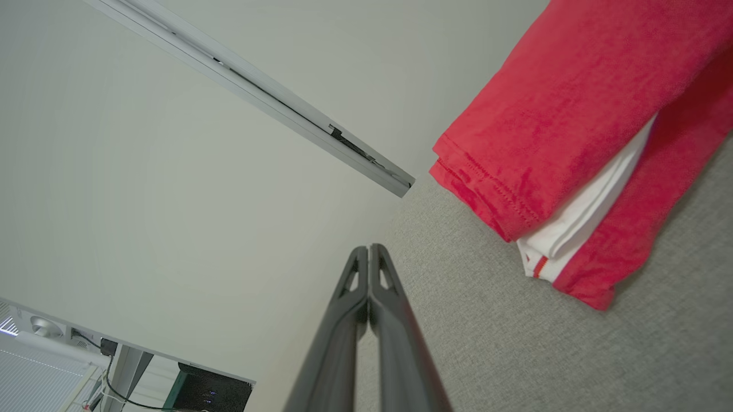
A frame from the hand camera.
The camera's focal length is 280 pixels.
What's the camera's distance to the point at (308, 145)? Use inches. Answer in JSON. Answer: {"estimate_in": 26.7}
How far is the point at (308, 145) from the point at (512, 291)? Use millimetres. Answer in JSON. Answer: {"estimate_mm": 595}
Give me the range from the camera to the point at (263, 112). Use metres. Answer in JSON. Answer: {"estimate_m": 0.642}
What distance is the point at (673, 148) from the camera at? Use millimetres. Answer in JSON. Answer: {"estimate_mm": 143}
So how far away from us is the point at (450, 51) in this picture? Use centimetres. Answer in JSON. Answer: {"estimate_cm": 58.3}
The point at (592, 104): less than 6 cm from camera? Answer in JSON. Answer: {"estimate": false}
